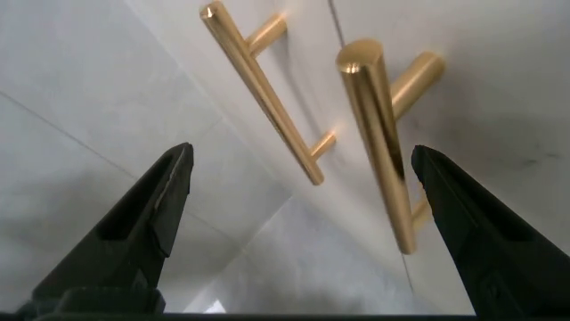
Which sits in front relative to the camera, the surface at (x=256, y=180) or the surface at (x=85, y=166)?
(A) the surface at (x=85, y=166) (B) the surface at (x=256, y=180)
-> A
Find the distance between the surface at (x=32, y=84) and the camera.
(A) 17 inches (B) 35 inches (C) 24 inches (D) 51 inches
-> A
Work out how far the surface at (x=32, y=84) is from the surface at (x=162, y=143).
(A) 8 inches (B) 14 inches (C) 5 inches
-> A
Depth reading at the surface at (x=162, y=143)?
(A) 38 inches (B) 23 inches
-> B
